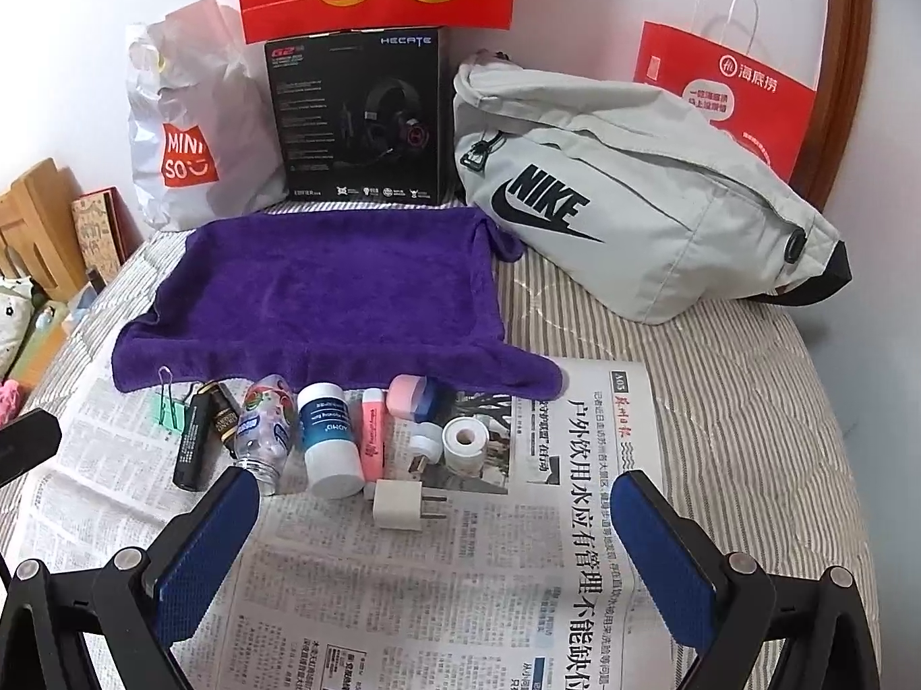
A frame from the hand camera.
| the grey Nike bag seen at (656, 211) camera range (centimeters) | 29 |
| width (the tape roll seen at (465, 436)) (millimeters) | 27 |
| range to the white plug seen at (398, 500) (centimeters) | 23 |
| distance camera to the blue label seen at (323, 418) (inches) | 10 |
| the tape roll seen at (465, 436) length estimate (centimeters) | 4 |
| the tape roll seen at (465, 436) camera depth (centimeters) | 27 |
